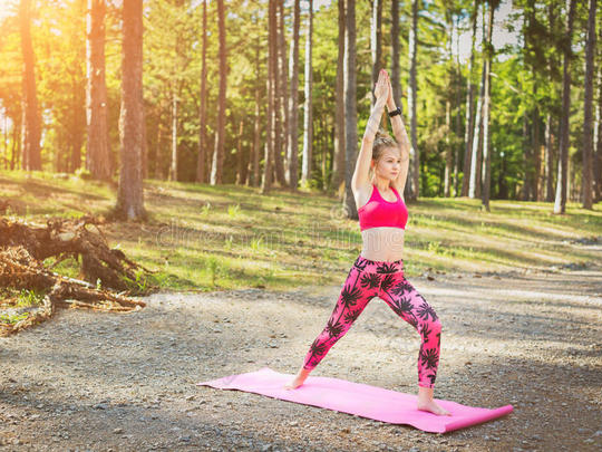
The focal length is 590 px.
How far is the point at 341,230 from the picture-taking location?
18365 millimetres

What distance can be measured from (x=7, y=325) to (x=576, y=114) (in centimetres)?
6385

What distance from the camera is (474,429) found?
4774 mm

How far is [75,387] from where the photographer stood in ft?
17.9

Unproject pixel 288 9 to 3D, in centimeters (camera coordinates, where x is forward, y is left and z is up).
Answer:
(3355, 73, 1225)

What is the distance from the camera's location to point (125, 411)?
4895mm

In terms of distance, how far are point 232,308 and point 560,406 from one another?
5.27m

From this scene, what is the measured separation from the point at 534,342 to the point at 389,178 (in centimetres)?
418

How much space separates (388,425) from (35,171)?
2279 centimetres

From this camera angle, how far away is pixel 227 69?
118 ft

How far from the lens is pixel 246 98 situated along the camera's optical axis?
3905 centimetres

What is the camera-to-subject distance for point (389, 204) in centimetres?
506

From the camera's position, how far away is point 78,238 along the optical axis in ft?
32.0

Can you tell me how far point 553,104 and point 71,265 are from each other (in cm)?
3027

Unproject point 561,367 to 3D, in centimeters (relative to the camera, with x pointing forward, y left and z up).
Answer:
(676, -293, -160)

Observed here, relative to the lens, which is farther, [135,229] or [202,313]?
[135,229]

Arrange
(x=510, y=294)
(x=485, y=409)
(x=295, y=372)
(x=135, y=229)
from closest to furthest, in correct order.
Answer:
(x=485, y=409) → (x=295, y=372) → (x=510, y=294) → (x=135, y=229)

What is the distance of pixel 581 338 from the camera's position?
26.8ft

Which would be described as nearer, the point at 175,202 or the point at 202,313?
the point at 202,313

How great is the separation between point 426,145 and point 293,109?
66.3 ft

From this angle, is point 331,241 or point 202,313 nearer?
point 202,313

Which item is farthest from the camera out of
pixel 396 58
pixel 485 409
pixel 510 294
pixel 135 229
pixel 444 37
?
pixel 444 37

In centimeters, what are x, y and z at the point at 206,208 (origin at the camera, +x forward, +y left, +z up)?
(1862, 297, 56)
